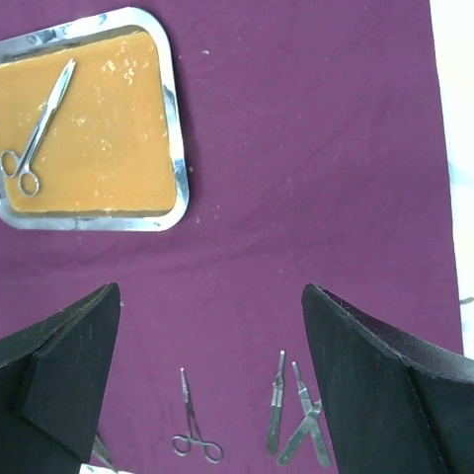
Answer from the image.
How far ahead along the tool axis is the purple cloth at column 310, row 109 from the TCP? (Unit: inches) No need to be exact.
7

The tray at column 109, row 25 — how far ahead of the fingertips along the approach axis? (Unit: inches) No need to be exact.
11

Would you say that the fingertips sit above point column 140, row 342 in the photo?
yes

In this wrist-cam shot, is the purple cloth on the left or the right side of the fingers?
right

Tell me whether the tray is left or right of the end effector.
left

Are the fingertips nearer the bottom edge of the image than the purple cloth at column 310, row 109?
yes

